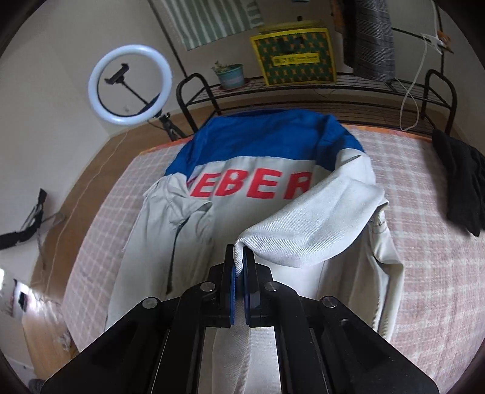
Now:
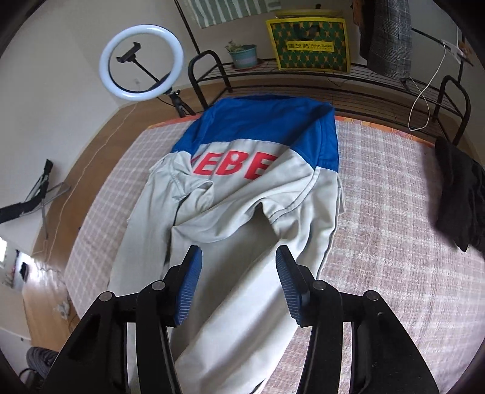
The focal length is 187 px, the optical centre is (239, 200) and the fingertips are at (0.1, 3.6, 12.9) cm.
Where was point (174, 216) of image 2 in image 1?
[173, 243]
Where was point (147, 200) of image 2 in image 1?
[142, 227]
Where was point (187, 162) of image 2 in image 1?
[183, 184]
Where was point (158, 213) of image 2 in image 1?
[155, 240]
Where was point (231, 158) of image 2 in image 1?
[230, 177]
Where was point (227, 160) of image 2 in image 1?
[225, 180]
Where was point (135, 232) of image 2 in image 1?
[132, 261]
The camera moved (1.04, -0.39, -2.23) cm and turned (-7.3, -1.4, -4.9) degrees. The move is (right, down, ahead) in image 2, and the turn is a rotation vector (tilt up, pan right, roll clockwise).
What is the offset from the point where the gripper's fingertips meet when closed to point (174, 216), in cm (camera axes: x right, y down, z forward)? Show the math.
Same point in image 1: (173, 243)
Lens distortion: small
With the camera's turn undone = (173, 243) rotated by (7.3, 1.4, 4.9) degrees = (177, 213)
Parallax in x = 177 - 174 = 3 px, too small to triangulate
Estimated depth ≈ 26.2 cm
Right of the camera ≈ -9.5 cm
Down from the camera ≈ 2.4 cm
From the fingertips = (right, down, depth) - fingertips = (-9.5, 2.4, 26.2) - (0.1, 3.6, 12.9) = (-9.6, -1.2, 13.3) cm
Between the fingers? no
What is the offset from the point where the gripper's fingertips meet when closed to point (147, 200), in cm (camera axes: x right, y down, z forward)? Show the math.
Same point in image 1: (142, 227)
Lens distortion: too large to triangulate
Estimated depth ≈ 28.5 cm
Right of the camera ≈ -15.4 cm
Down from the camera ≈ 0.0 cm
From the fingertips = (right, down, depth) - fingertips = (-15.4, 0.0, 28.5) - (0.1, 3.6, 12.9) = (-15.5, -3.6, 15.6) cm
Between the fingers? no
